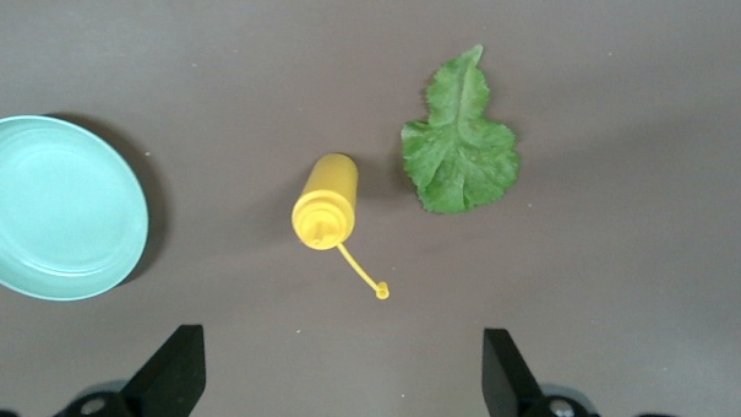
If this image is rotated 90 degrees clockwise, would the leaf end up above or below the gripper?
Below
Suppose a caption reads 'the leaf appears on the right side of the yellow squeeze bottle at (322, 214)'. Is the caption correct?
Yes
